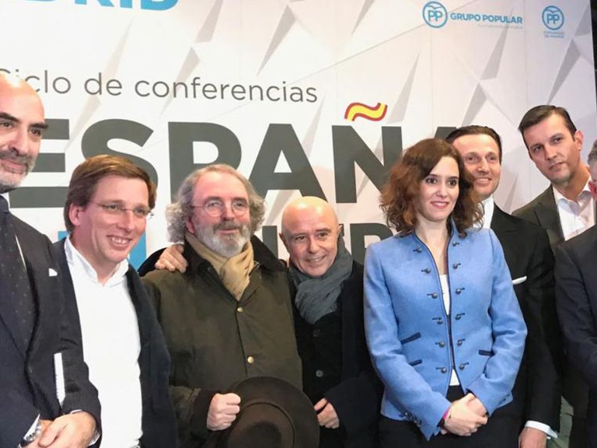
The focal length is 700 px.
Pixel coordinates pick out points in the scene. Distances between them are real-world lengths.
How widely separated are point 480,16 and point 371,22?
2.79 feet

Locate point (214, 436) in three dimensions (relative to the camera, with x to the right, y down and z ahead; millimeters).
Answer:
(-312, 795, 2649)

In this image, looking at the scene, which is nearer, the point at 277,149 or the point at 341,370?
the point at 341,370

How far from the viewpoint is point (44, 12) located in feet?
14.6

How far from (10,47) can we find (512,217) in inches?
125

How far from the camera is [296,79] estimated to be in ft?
15.8

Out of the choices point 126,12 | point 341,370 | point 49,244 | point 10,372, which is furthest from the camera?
point 126,12

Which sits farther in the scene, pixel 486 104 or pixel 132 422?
pixel 486 104

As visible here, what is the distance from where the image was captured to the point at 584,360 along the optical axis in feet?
8.67

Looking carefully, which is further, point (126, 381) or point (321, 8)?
point (321, 8)

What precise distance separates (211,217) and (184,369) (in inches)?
25.2

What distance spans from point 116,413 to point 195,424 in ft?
1.01

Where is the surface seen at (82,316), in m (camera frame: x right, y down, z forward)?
(-0.75, 0.32, 2.48)

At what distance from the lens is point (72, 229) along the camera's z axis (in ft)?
8.76

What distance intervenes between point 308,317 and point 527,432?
1.01 m

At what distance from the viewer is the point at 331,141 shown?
190 inches

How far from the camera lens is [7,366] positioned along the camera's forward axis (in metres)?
1.98

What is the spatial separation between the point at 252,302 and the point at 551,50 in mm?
3547

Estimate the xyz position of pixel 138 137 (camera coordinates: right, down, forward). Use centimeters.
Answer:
(-102, -55, 456)

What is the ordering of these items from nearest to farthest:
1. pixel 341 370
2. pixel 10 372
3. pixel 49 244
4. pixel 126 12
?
pixel 10 372 < pixel 49 244 < pixel 341 370 < pixel 126 12

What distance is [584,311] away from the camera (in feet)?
8.93

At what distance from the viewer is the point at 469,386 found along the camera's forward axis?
260 centimetres

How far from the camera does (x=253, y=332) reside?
9.34ft
